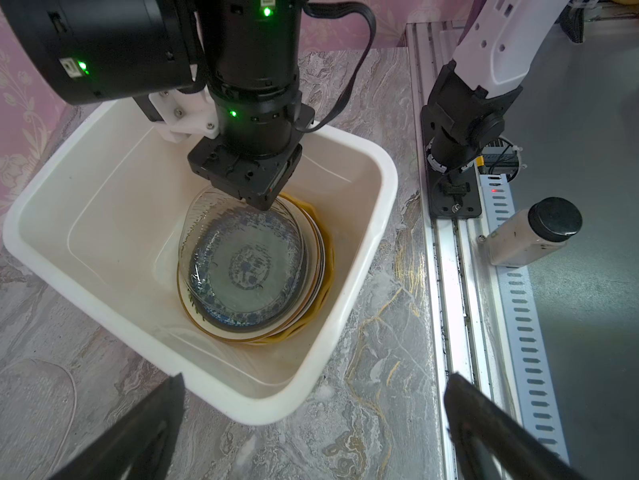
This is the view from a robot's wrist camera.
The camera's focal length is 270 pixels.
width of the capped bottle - 6 cm.
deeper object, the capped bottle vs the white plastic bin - The capped bottle.
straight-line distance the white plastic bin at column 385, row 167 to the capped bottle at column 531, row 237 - 19 cm.
